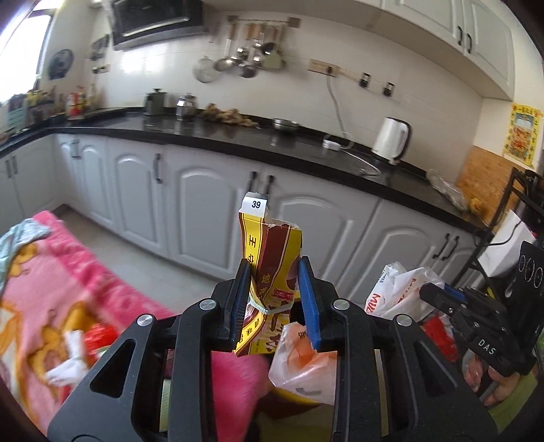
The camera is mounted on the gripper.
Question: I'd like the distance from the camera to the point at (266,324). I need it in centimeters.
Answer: That's 13.3 centimeters.

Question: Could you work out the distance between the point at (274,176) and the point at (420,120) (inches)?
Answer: About 38.7 inches apart.

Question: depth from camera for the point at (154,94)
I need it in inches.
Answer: Estimated at 39.1 inches.

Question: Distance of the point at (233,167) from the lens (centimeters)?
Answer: 68.5 centimeters, roughly.

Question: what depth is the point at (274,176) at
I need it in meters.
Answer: 0.669 meters.

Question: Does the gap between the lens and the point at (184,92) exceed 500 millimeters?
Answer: yep

